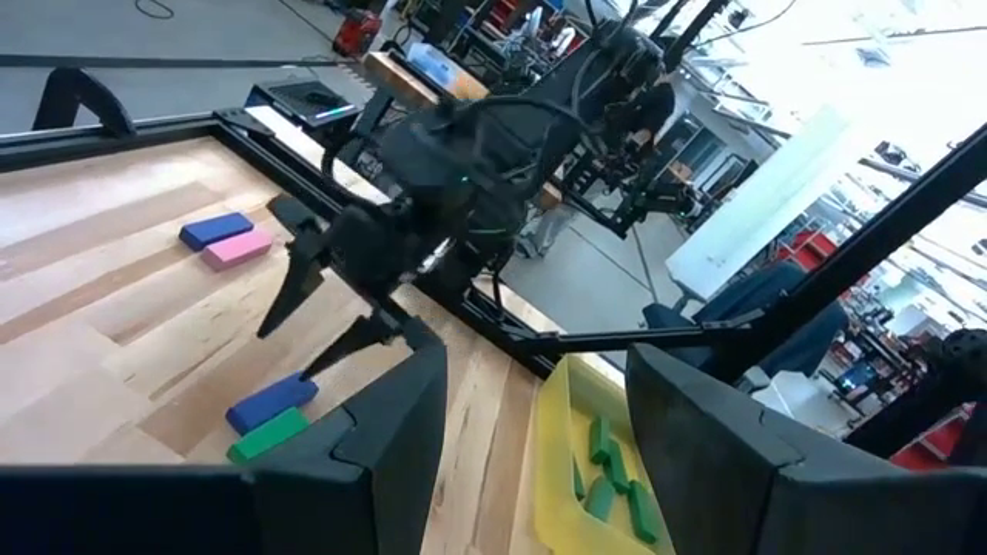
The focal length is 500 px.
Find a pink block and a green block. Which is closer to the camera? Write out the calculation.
Pink block: pixel (227, 253), depth ≈ 48.8 cm
Green block: pixel (266, 433), depth ≈ 37.5 cm
Compare the depths: 37.5 < 48.8
Closer: green block
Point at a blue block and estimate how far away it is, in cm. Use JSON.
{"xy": [201, 233], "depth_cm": 48.4}
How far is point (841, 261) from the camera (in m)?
0.580
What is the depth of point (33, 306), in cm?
34.9
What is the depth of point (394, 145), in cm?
34.8
